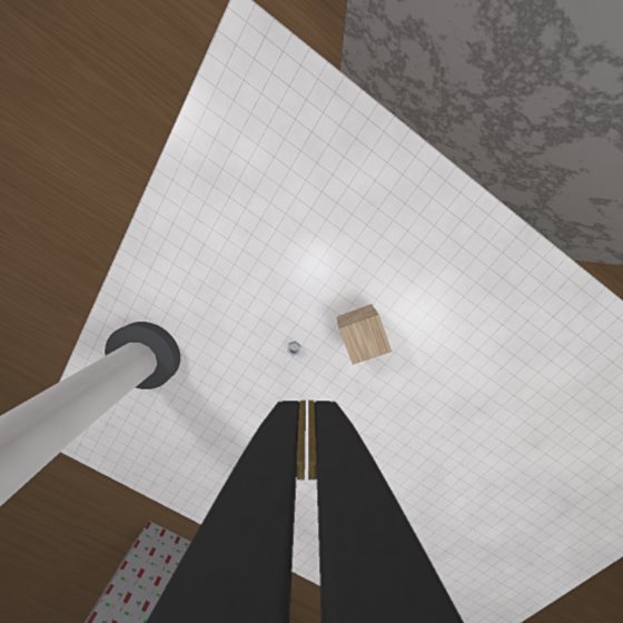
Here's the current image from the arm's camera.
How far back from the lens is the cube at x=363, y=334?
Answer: 28.8 centimetres
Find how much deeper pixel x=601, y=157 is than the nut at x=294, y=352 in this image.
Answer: 11.5 centimetres
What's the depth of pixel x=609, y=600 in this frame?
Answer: 132.0 centimetres
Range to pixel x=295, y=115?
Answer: 27.4 centimetres
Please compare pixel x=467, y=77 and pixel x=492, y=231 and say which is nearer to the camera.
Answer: pixel x=492, y=231
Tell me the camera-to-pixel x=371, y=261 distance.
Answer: 31.2 centimetres
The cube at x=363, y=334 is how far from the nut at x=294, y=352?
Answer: 10.0 centimetres
